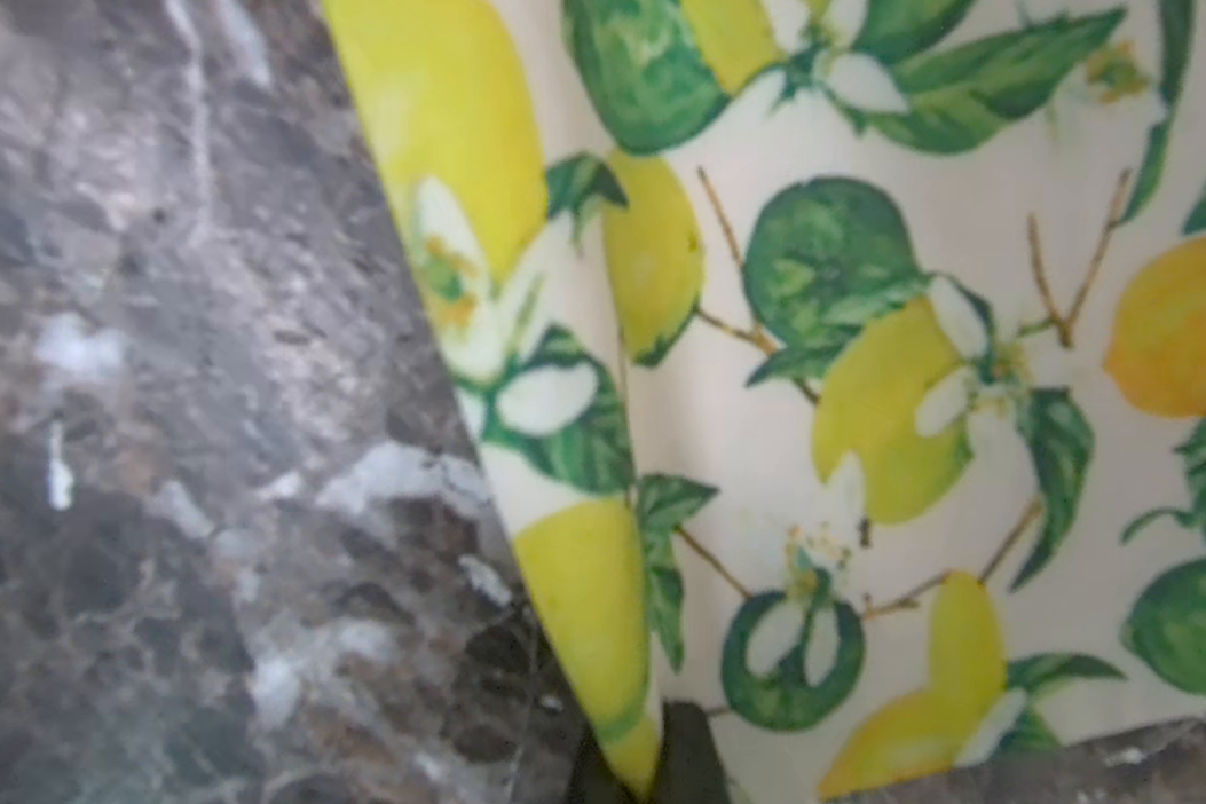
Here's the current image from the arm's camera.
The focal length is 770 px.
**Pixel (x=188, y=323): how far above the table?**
0 millimetres

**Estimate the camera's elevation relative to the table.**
87 millimetres

